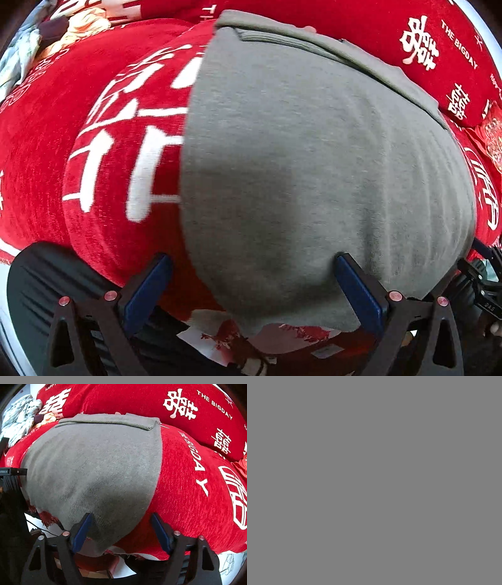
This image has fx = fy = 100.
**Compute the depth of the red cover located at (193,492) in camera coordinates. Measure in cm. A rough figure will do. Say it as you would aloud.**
twelve centimetres

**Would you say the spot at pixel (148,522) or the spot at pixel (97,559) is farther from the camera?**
the spot at pixel (97,559)

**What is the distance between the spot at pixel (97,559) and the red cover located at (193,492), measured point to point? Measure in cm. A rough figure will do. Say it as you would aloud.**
thirty-nine centimetres

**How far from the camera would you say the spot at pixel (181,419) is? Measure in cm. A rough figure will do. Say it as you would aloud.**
thirty-one centimetres

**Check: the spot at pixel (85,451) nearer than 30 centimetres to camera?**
yes

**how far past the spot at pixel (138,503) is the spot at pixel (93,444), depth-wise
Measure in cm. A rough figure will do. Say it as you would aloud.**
four centimetres

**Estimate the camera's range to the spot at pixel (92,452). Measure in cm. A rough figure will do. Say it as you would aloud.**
fourteen centimetres

